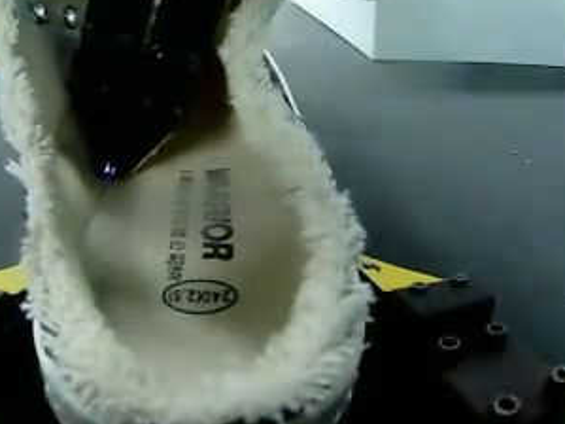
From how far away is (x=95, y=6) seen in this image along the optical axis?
0.339ft

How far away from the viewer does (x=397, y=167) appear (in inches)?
7.38

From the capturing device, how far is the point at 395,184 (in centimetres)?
17.6

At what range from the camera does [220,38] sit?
0.122 m

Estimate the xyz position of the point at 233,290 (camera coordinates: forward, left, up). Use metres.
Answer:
(0.099, 0.012, -0.020)

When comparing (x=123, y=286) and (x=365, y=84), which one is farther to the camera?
(x=365, y=84)

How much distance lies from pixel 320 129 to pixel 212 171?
0.100 meters

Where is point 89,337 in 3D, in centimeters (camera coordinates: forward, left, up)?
(6.5, 3.4, -2.5)

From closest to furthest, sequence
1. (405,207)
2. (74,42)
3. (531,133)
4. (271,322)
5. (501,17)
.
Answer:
(271,322) < (74,42) < (405,207) < (531,133) < (501,17)

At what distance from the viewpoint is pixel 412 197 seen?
167 millimetres

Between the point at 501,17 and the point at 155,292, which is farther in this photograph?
the point at 501,17

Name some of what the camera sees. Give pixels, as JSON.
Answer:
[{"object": "shoe", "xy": [220, 409]}]

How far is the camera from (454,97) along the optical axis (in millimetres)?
266

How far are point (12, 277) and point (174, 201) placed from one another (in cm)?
5.8

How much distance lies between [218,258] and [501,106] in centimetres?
25.0

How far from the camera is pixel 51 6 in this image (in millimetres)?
106

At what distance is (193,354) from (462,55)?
373 millimetres

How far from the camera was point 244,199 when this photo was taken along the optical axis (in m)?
0.126
